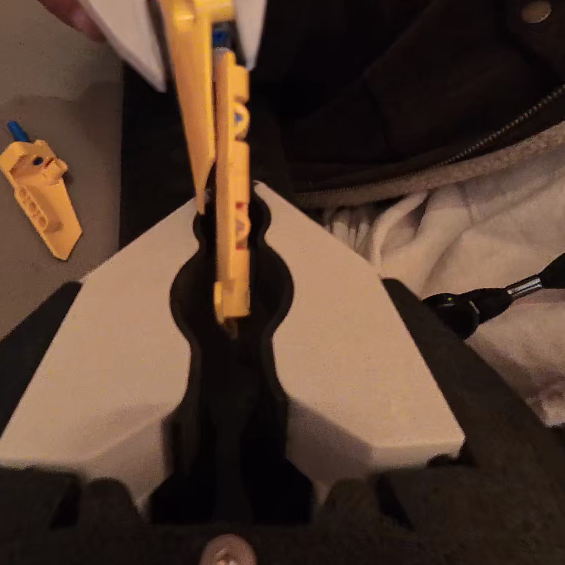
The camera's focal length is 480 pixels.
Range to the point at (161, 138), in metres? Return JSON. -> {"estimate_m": 0.248}
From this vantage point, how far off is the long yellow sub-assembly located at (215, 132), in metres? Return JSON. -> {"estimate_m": 0.108}
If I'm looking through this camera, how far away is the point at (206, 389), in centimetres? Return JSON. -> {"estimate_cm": 18.6}
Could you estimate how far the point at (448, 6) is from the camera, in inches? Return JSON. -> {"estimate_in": 12.5}
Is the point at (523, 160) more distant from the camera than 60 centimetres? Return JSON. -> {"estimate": false}
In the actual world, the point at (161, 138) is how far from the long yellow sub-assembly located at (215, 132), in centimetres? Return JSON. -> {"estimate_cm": 15.6}
